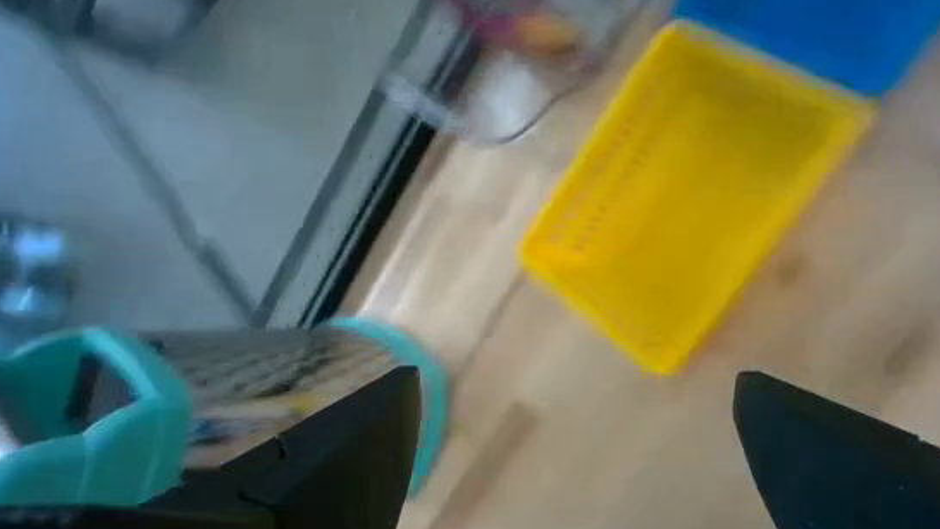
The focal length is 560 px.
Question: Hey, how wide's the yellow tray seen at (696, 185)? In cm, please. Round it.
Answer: 15 cm.

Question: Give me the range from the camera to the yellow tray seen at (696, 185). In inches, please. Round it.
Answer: 13 in.

